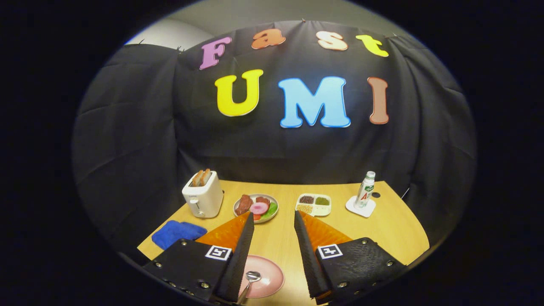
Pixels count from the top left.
A straight line from the white coaster @ (361, 207) to the bottle @ (366, 190) would be four inches long.
The distance from the spot at pixel (175, 188) to the blue cloth @ (177, 233) is twenty-six inches.
Relative to the camera, the bottle @ (366, 190) sits at a depth of eighteen inches.
Looking through the camera, the divided white tray @ (314, 204) is about twenty-two inches away.
The distance between the camera and the blue cloth @ (177, 233) comes out to twelve inches.
In this image, the depth of the white coaster @ (361, 207) is roughly nineteen inches.
Comparing the white toaster @ (203, 195) and the spot at pixel (197, 162), the more distant object is the spot at pixel (197, 162).
The estimated depth of the spot at pixel (349, 248) from the camera is two inches.
